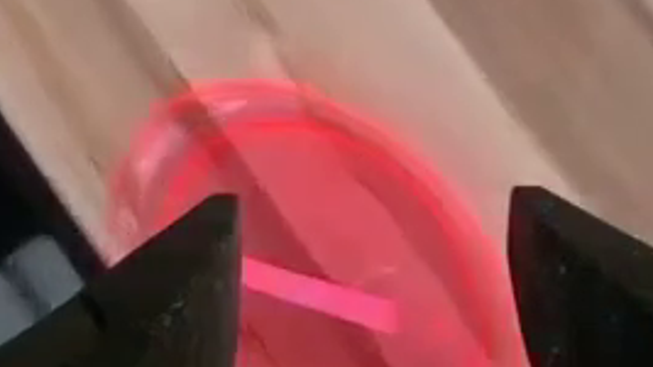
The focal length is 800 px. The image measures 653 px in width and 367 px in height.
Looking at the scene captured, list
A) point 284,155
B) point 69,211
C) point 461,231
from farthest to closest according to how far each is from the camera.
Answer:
point 69,211 > point 284,155 > point 461,231

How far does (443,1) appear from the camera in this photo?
0.21m

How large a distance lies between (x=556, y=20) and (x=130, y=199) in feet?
0.59

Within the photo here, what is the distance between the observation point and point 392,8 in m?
0.22

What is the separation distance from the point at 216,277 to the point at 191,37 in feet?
0.62

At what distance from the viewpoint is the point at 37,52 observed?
302 millimetres

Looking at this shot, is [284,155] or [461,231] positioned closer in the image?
[461,231]

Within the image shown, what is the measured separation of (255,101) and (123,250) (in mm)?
104

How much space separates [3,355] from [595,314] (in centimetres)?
5.6

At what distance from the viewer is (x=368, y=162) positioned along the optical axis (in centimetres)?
24.6

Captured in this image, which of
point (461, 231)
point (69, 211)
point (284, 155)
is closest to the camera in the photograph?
point (461, 231)

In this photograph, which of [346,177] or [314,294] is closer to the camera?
[346,177]

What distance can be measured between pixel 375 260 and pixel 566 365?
17.1 centimetres

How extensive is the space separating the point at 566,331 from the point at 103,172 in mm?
250

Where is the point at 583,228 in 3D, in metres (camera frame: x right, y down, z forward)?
(0.029, 0.005, 0.093)

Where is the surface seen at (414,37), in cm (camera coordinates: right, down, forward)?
(2.5, -4.1, 22.0)

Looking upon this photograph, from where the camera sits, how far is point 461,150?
228 mm

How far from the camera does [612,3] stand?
0.19 meters

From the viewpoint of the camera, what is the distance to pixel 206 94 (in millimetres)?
267

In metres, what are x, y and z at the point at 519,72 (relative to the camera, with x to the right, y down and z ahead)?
(0.051, -0.030, 0.210)

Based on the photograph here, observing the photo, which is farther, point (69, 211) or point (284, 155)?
point (69, 211)

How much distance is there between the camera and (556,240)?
0.294 ft

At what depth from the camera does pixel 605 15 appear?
0.632 feet
